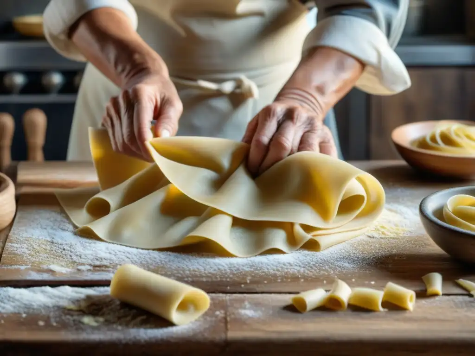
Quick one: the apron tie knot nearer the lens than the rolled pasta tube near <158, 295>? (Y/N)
N

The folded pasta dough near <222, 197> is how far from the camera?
It's about 1.08 m away.

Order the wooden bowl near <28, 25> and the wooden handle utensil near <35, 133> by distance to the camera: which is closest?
Closer: the wooden handle utensil

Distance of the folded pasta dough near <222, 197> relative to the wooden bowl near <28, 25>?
About 1.15 m.

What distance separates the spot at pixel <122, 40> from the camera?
About 1.28 m from the camera.

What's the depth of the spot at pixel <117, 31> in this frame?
About 1.29 m from the camera.

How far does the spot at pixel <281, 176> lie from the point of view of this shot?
I'd estimate 1.11 m.

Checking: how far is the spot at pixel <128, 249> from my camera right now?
It's roughly 1.04 m from the lens.

